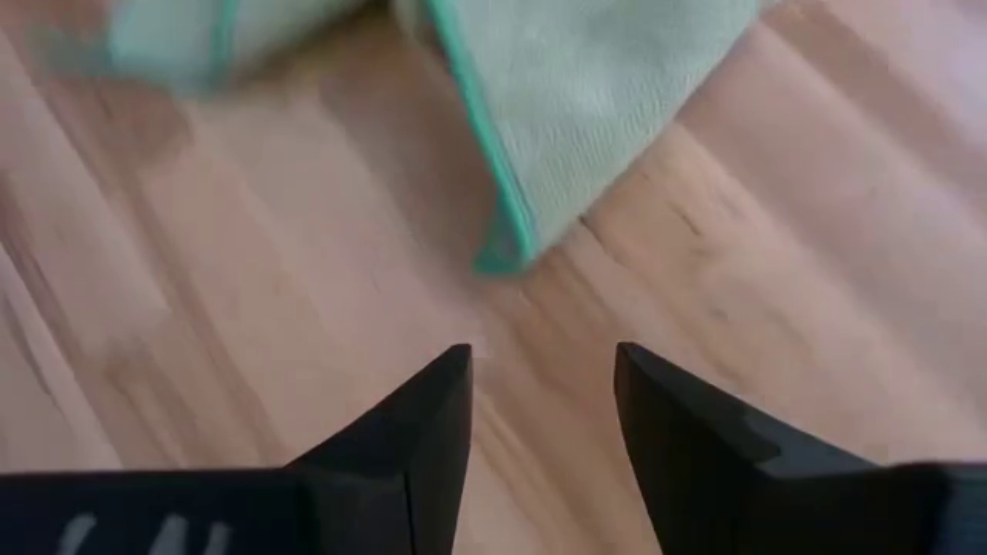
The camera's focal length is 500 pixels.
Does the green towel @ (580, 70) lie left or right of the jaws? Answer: Should be right.
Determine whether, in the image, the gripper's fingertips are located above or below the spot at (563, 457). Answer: In the image, the gripper's fingertips are above the spot at (563, 457).
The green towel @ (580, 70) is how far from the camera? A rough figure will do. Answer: That's 17 cm.
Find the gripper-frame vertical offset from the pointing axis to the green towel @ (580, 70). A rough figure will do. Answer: Roughly 6 cm up.
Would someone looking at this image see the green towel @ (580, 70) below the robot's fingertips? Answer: No.
